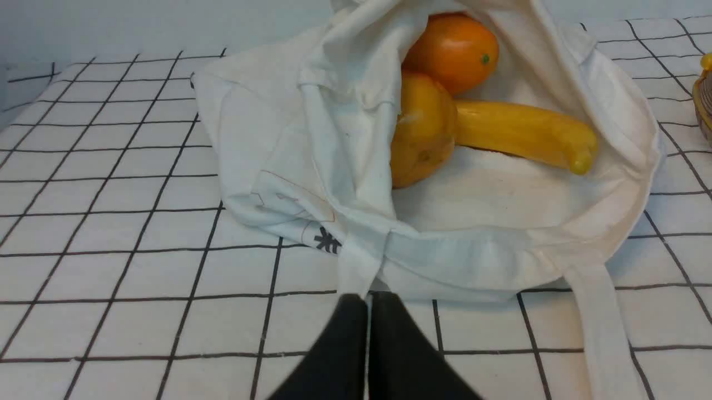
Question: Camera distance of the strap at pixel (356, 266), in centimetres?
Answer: Approximately 28.6 centimeters.

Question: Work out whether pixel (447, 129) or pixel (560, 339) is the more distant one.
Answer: Pixel (447, 129).

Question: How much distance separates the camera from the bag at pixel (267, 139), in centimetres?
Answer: Approximately 31.6 centimeters.

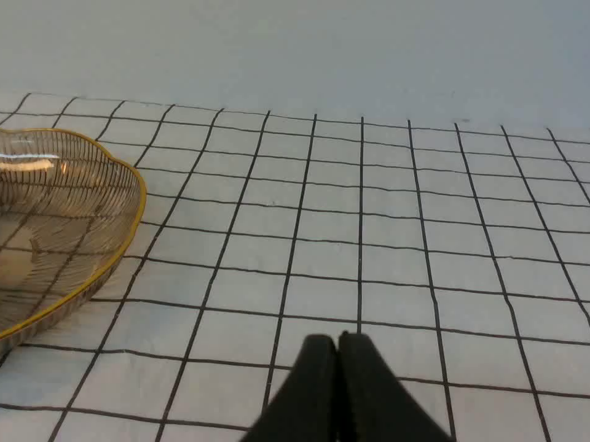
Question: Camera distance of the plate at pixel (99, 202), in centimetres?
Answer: Approximately 42.1 centimeters.

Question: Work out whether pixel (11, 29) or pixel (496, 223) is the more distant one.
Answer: Pixel (11, 29).

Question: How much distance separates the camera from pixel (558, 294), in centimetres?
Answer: Approximately 38.9 centimeters.

